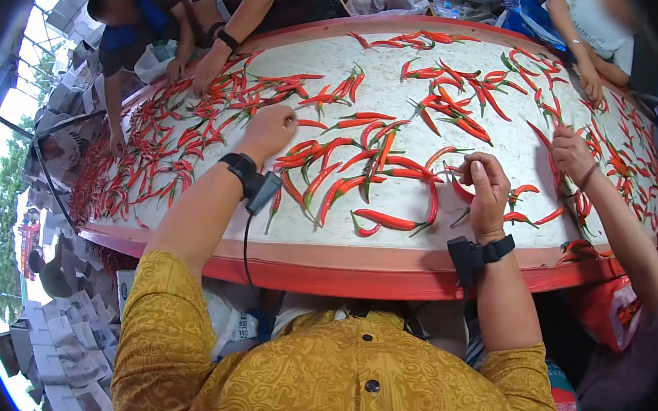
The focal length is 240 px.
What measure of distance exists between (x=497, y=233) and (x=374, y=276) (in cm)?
19.2

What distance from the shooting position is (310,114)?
1.499ft

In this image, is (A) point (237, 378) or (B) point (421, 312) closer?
(A) point (237, 378)

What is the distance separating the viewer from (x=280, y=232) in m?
0.406

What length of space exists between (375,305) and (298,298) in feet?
0.624

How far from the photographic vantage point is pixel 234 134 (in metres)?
0.487

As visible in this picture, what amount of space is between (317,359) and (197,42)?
1076mm

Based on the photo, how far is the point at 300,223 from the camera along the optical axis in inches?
15.87

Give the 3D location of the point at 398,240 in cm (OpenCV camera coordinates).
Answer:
(11.0, 5.5, 36.5)

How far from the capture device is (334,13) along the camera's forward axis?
646mm

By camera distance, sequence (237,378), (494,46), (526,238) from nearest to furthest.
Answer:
(237,378)
(526,238)
(494,46)

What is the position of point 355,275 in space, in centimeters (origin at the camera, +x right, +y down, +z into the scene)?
(4.0, 10.5, 35.0)

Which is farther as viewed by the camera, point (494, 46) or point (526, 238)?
point (494, 46)

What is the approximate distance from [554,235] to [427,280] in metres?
0.280

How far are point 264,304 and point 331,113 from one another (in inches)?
23.03

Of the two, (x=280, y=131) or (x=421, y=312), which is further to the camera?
(x=421, y=312)

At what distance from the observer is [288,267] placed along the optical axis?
37.1cm

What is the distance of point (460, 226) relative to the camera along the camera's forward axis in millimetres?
350

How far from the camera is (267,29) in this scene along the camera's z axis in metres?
0.559

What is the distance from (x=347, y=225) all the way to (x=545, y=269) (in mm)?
368

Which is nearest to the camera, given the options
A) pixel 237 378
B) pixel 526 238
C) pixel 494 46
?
pixel 237 378

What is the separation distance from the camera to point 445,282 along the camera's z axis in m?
0.315

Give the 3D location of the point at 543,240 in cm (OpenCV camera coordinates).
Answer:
(38.8, 5.8, 30.1)
